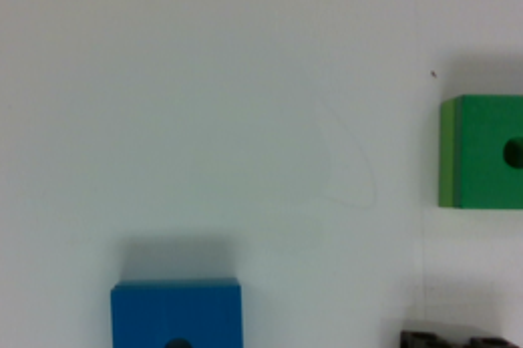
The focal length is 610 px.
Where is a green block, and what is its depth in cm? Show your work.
Position in the image: (481, 127)
Endpoints: (480, 95), (480, 208)
Apparent size = 208 - 95 = 113 px
Actual size ≈ 5.8 cm
Distance = focal length × actual size / apparent size = 610 × 5.8 / 113 = 31.3 cm
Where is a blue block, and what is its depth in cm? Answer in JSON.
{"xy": [153, 312], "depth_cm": 32.3}
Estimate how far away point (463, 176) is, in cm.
32.0
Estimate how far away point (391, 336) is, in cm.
35.2
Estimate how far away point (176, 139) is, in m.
0.346
